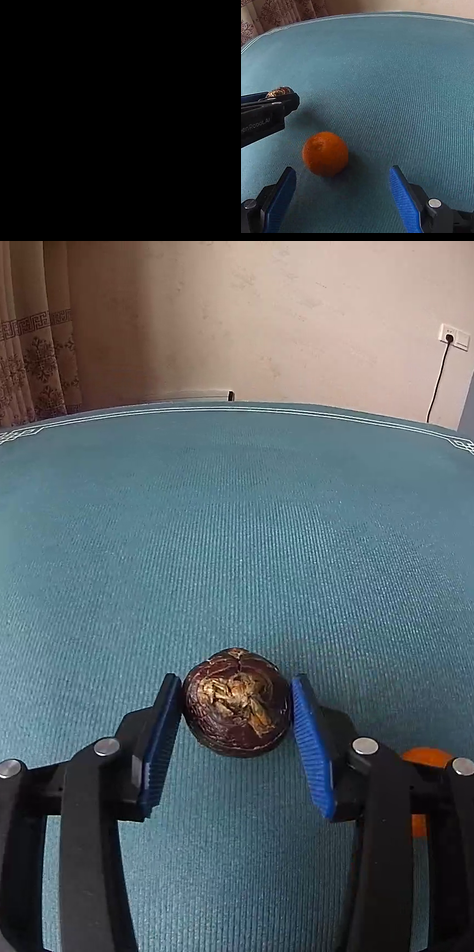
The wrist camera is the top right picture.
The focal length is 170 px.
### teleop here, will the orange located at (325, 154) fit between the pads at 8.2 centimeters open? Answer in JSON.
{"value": true}

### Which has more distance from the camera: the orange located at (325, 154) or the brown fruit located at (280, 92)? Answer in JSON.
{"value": "brown fruit"}

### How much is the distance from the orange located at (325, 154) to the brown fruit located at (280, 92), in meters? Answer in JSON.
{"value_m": 0.09}

